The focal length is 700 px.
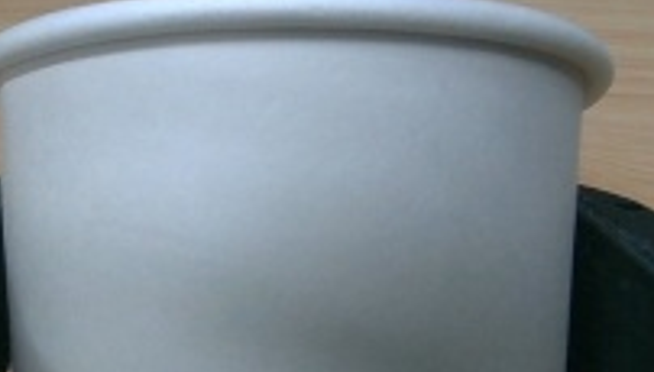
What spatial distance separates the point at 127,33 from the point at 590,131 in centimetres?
21.3

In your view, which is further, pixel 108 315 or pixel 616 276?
pixel 616 276

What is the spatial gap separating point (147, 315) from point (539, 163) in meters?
0.04

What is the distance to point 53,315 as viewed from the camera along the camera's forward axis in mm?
69

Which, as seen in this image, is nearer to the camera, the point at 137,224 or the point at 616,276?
the point at 137,224

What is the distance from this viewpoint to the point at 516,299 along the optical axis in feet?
0.24

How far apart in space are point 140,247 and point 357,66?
0.03 m

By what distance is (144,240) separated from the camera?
63mm

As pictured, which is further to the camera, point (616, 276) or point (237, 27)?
point (616, 276)

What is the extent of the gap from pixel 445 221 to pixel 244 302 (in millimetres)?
20

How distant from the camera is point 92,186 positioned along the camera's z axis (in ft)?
0.21

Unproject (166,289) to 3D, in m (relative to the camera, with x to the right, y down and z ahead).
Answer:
(-0.015, 0.009, 0.062)

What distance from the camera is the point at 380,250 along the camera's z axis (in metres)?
0.06

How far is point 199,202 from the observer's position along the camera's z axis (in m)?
0.06

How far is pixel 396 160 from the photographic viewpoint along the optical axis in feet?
0.21

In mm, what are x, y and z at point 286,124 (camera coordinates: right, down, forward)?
(-4, -5, 61)

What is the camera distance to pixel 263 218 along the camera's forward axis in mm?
61

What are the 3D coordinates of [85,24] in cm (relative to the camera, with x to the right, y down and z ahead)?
(-2.2, -1.5, 6.1)

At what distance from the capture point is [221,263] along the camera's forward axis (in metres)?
0.06

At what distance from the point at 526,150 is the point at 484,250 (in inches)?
0.44
